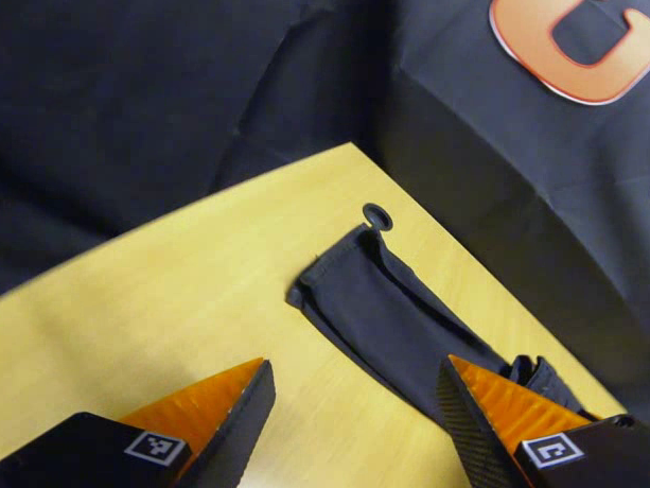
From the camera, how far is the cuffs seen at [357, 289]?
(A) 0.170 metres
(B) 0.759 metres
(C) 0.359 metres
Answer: (C) 0.359 metres
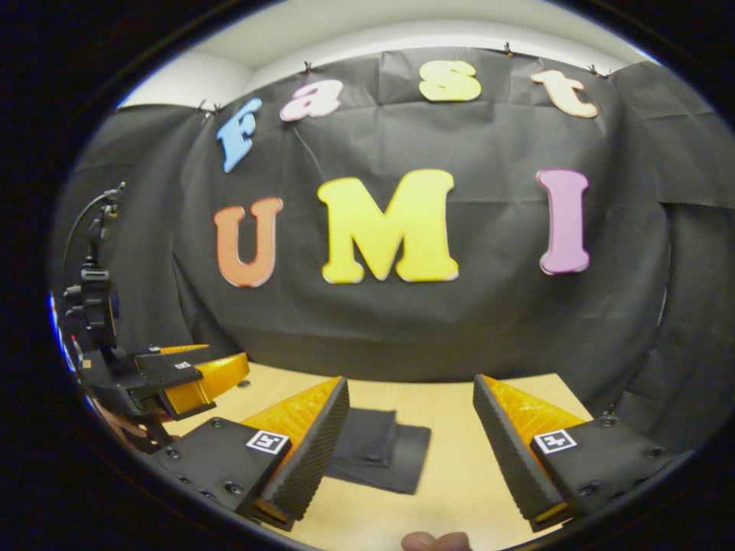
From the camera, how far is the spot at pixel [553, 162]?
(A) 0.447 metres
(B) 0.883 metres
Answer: (A) 0.447 metres
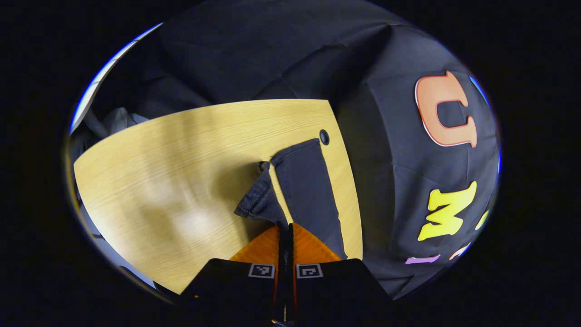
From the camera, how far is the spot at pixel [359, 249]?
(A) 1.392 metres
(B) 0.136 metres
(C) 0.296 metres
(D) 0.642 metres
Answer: (D) 0.642 metres
